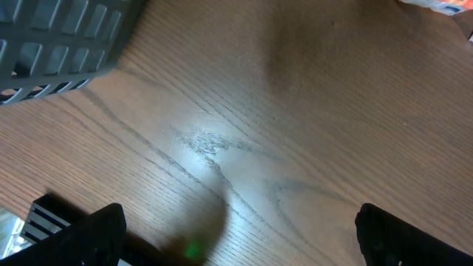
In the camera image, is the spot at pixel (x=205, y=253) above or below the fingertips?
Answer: Below.
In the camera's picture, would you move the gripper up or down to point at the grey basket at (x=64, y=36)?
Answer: up
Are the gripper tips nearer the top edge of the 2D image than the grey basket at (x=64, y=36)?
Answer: No.
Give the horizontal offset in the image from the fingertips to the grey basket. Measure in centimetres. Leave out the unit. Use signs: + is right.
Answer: -11.5
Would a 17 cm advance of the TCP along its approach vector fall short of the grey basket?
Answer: No.
